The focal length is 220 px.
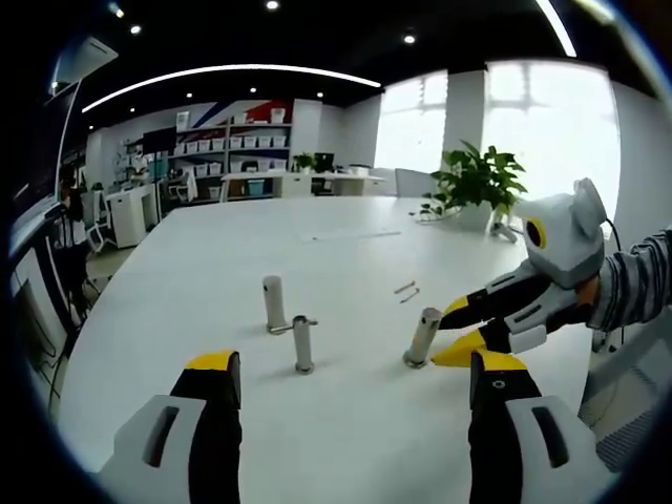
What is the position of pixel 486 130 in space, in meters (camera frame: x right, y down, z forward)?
(1.684, -1.552, 2.030)

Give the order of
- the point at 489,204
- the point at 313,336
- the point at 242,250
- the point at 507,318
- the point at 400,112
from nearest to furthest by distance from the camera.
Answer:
the point at 507,318
the point at 313,336
the point at 242,250
the point at 489,204
the point at 400,112

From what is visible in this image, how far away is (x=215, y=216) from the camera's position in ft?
2.16

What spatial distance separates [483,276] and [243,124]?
5.28 metres

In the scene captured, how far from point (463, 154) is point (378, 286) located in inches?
28.24

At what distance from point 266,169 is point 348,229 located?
4.74 m

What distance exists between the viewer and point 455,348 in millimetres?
155

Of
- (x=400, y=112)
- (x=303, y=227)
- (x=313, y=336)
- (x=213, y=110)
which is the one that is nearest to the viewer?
(x=313, y=336)

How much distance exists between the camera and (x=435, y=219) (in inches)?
33.57

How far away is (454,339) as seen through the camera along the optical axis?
241 mm

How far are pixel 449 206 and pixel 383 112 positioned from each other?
411.5cm

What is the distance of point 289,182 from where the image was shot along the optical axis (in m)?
2.68

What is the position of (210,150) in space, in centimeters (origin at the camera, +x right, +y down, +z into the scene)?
(-306.8, -234.2, 379.4)

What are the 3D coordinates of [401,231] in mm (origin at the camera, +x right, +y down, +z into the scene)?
(155, -76, 650)

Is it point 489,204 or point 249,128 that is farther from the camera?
point 249,128

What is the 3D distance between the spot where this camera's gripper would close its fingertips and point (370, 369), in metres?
0.10

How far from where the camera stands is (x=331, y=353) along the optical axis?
0.703ft

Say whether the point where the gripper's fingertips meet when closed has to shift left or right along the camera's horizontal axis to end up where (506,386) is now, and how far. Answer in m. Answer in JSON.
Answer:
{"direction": "right", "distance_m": 0.062}

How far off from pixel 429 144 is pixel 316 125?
10.497ft

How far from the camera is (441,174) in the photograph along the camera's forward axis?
788mm

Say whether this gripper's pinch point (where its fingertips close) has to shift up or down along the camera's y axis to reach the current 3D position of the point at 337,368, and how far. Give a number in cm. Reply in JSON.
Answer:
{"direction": "down", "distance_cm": 5.0}

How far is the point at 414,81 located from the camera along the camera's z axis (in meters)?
2.93

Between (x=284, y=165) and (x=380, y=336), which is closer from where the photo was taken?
(x=380, y=336)

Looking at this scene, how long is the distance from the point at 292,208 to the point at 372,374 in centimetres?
73.6

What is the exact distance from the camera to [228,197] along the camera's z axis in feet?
13.69

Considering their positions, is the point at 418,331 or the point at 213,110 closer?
the point at 418,331

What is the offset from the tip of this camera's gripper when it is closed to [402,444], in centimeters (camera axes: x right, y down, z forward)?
(3.8, 8.7, 0.8)
